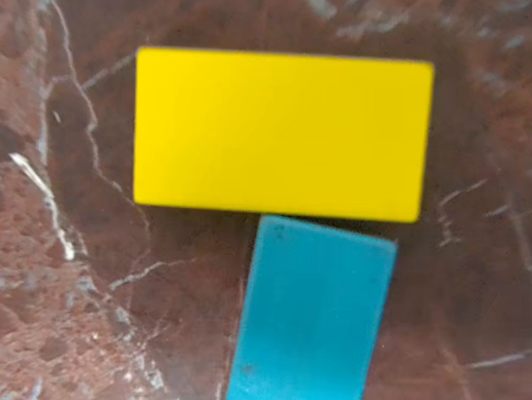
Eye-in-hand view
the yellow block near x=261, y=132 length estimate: 6.0 cm
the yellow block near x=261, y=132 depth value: 11.3 cm
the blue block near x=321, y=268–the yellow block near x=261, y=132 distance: 3.0 cm
